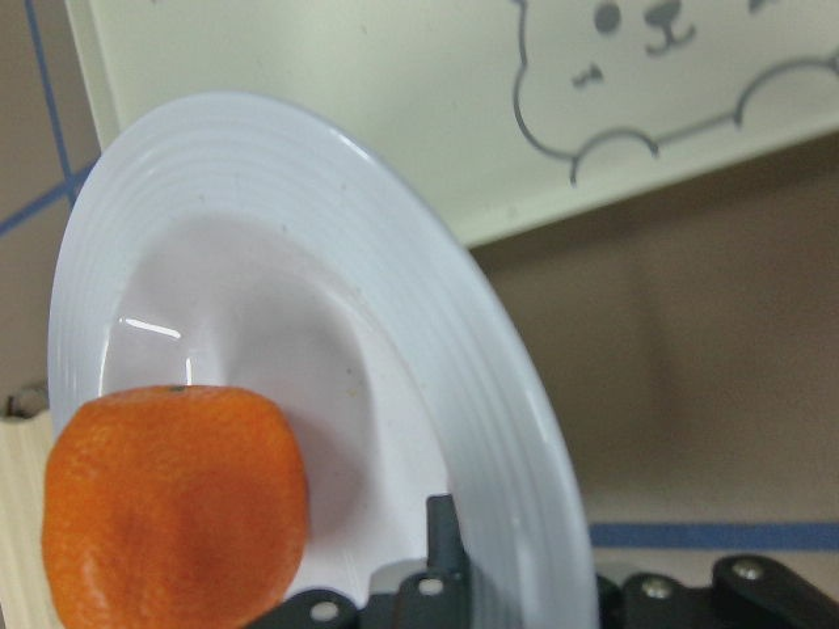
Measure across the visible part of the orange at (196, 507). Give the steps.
True size ≈ 6.6 cm
Edge pixels: (45, 507), (306, 507)
Size in pixels = 306 − 45 = 261 px
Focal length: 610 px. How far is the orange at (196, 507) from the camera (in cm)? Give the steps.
Depth = focal length × true size / size in pixels = 610 × 6.6 / 261 = 15.4 cm
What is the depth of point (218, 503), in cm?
15.4
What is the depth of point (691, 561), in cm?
21.8
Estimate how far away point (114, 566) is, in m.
0.137
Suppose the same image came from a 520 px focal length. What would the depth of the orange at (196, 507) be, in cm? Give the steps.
Depth = focal length × true size / size in pixels = 520 × 6.6 / 261 = 13.1 cm
